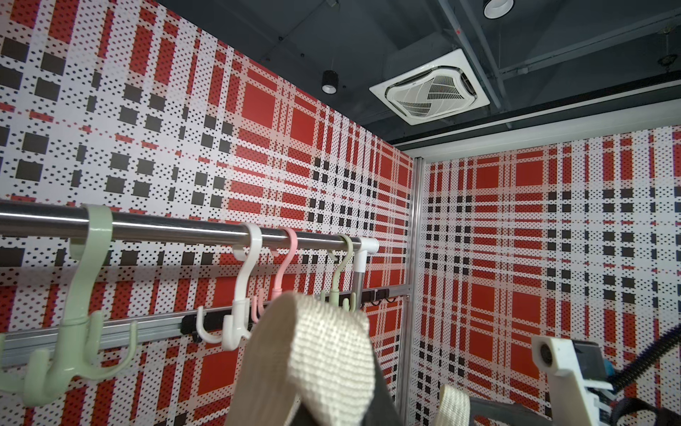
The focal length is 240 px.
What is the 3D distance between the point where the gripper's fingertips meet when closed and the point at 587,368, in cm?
27.1

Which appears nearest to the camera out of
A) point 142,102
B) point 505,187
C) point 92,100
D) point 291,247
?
point 291,247

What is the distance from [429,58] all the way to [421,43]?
22.1 centimetres

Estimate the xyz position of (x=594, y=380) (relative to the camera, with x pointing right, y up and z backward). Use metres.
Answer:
(0.227, -0.145, -0.217)

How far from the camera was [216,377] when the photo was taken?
0.473m

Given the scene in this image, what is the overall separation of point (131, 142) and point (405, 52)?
102.22 inches

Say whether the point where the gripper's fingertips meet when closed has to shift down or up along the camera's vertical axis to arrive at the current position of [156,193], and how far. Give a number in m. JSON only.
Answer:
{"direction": "up", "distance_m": 0.077}

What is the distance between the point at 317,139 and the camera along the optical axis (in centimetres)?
62.6

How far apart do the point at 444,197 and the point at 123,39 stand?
3.036 feet

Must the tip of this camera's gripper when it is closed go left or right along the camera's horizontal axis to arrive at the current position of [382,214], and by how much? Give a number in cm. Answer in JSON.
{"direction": "right", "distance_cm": 13.6}

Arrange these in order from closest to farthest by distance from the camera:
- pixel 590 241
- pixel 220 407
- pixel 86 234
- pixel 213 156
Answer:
pixel 86 234 < pixel 213 156 < pixel 220 407 < pixel 590 241

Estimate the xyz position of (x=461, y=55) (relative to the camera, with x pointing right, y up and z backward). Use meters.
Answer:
(0.983, 1.216, -1.999)

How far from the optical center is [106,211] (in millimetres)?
187

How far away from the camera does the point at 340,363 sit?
0.200ft

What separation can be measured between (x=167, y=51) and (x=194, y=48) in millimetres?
46

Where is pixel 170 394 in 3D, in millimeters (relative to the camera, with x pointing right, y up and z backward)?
(-306, -301, -419)

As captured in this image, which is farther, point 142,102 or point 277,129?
point 277,129

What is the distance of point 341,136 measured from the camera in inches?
27.17

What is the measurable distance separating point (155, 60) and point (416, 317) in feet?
3.301

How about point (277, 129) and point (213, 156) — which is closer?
point (213, 156)

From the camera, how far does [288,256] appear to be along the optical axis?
0.988 feet

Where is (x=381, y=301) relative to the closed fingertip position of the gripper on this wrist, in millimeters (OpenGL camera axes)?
(132, -247, -747)

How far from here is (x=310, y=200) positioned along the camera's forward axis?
61.5cm

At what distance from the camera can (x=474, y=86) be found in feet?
7.649

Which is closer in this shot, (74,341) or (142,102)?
(74,341)

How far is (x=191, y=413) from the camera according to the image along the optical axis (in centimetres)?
44.5

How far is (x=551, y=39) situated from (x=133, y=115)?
10.982 ft
